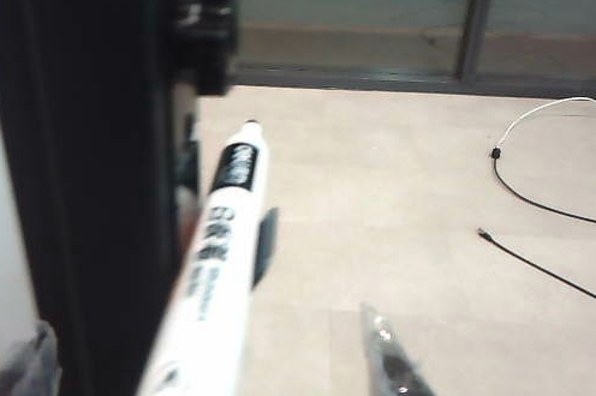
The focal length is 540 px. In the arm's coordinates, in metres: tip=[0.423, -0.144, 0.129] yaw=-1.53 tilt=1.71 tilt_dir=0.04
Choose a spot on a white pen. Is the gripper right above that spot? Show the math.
White pen: pixel (220, 250)
Going straight down, the gripper lands at: (210, 341)
Offset right in the picture ≈ -0.001 m
Offset up in the picture ≈ 0.026 m
Picture right, in the arm's axes = (cos(yaw), sin(yaw)) = (cos(-1.53), sin(-1.53)) = (0.041, -0.999)
Picture up, in the arm's axes = (-sin(yaw), cos(yaw)) = (0.999, 0.041)
Move = offset right × picture right + offset up × picture up = -0.001 × (0.041, -0.999) + 0.026 × (0.999, 0.041) = (0.026, 0.002) m
New position = tip + move = (0.423, -0.144) + (0.026, 0.002) = (0.449, -0.142) m
Length of the move = √(0.026² + 0.002²) = 0.026 m
Lined up (within 0.02 m)? 0.026 ≥ 0.02, so no
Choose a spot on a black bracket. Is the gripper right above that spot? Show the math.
Black bracket: pixel (207, 34)
Going straight down, the gripper lands at: (210, 341)
Offset right in the picture ≈ -0.003 m
Offset up in the picture ≈ 0.027 m
Picture right, in the arm's axes = (cos(yaw), sin(yaw)) = (cos(-1.53), sin(-1.53)) = (0.041, -0.999)
Picture up, in the arm's axes = (-sin(yaw), cos(yaw)) = (0.999, 0.041)
Move = offset right × picture right + offset up × picture up = -0.003 × (0.041, -0.999) + 0.027 × (0.999, 0.041) = (0.027, 0.004) m
New position = tip + move = (0.423, -0.144) + (0.027, 0.004) = (0.450, -0.140) m
Length of the move = √(0.027² + 0.004²) = 0.027 m
Lined up (within 0.02 m)? 0.027 ≥ 0.02, so no
